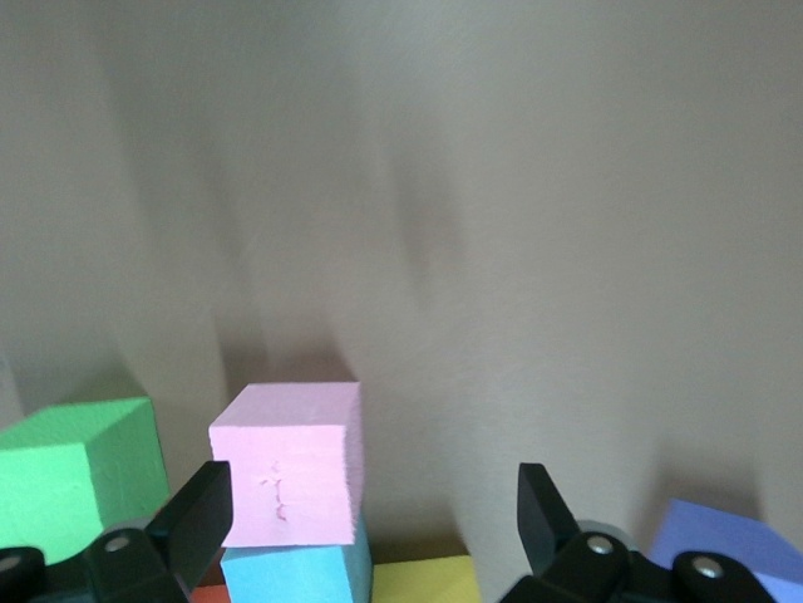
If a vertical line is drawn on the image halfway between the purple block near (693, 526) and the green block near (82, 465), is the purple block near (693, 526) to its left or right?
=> right
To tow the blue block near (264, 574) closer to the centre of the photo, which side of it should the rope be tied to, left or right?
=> right
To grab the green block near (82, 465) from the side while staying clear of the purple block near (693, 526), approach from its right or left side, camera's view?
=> left
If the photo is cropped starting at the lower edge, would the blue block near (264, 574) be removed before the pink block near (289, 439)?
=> yes
